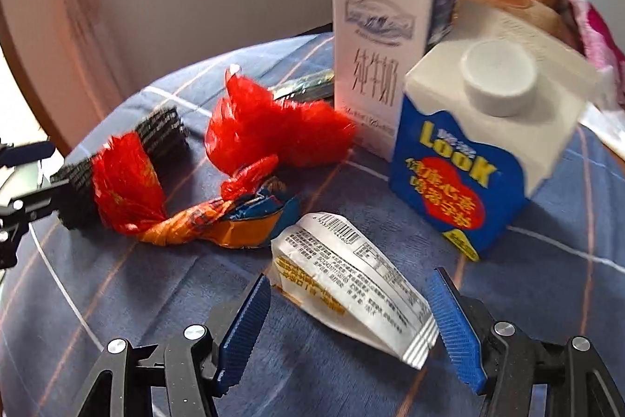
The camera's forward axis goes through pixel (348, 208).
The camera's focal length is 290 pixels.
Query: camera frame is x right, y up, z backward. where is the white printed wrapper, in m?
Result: -0.008, -0.029, -0.120
